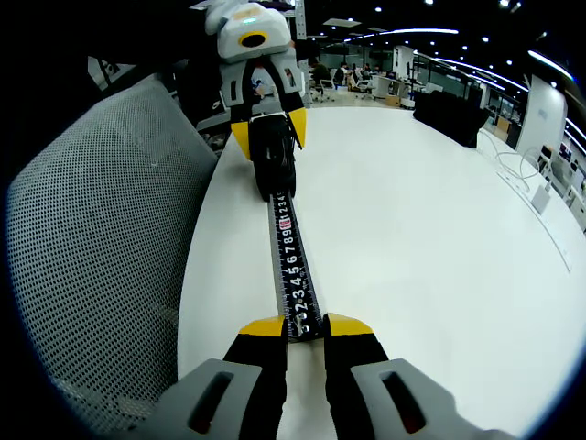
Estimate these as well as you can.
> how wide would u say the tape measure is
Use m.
~0.025 meters
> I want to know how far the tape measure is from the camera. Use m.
~0.121 meters
